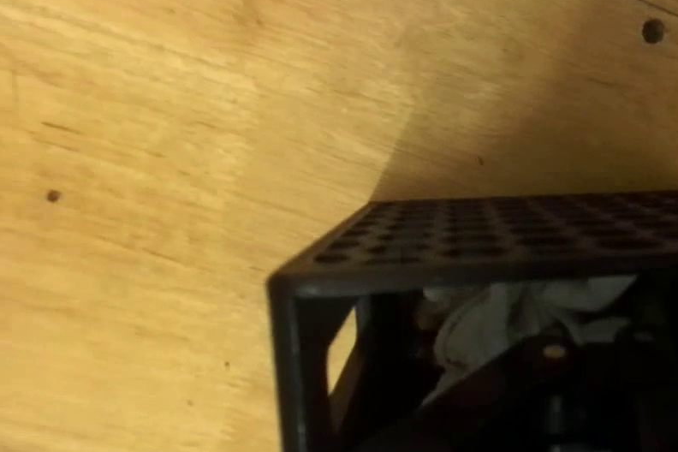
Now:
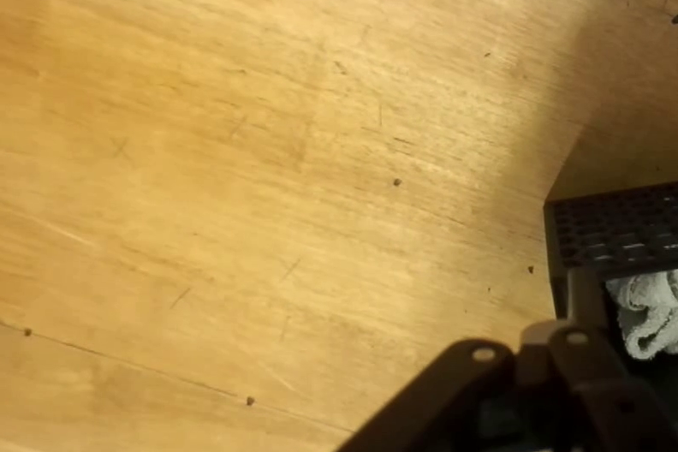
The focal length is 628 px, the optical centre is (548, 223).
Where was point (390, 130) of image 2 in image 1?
[36, 110]
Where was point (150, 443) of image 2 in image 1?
out of view
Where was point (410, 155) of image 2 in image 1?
[74, 150]
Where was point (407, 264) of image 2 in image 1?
[81, 330]
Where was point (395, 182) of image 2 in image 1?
[51, 196]
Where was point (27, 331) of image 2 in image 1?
out of view
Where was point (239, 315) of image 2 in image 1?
out of view
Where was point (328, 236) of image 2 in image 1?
out of view
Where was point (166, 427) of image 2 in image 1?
out of view
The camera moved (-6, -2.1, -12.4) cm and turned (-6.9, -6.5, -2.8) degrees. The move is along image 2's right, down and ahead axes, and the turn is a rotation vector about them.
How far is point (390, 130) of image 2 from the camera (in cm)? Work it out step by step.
In image 1: (36, 110)
Lens distortion: small
Corrected for the turn = (36, 110) rotated by (6.9, 6.5, 2.8) degrees = (139, 20)
Shift in x = 139 - 390 = -251 px
Pixels from centre = 139 - 548 = -409 px
Depth = (focal length * move right - pixels from centre * move ahead) / shift = (628 * (-6) - (-409) * (-12.4)) / (-251) = (-3768 - 5071.6) / (-251) = -8839.6 / (-251) = 35.2 cm
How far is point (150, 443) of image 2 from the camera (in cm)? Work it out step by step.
In image 1: out of view, so can't triangulate
Depth by eye ≈ 39.8 cm
